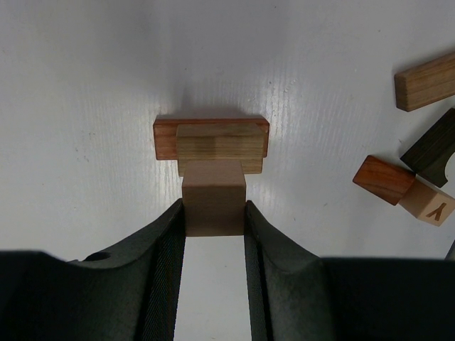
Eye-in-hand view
Going straight to the small tan cube at (429, 204) from the tan wood block at (214, 186), does the wrist move toward the image's left or right side? right
A rangefinder aimed at the small tan cube at (429, 204) accidentally measured the tan wood block at (214, 186) instead. Is the resulting reading for the small tan cube at (429, 204) too high or too low? too low
To retreat from the small tan cube at (429, 204), should a gripper at the image's centre head left or right in the picture? left
